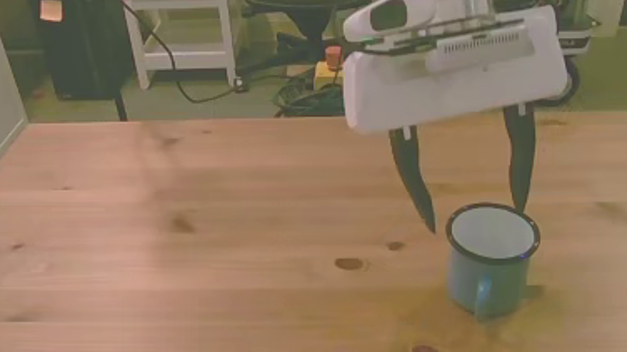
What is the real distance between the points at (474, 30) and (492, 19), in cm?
2.6
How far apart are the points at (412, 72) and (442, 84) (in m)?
0.029
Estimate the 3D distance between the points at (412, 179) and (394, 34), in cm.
12.8
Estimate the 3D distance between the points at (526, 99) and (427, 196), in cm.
12.4
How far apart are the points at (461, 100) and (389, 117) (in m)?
0.066
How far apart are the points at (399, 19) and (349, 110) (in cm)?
8.7
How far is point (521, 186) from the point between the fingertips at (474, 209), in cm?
4.7
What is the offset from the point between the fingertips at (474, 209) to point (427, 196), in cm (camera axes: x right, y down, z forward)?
-4.6, -1.3, -2.0
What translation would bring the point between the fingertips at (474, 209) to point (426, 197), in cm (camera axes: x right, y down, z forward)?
-4.8, -1.2, -2.0
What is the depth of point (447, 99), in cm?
56.8
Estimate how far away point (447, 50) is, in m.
0.567
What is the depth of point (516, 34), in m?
0.575
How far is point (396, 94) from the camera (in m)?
0.560
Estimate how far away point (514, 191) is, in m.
0.603
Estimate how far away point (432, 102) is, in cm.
56.6
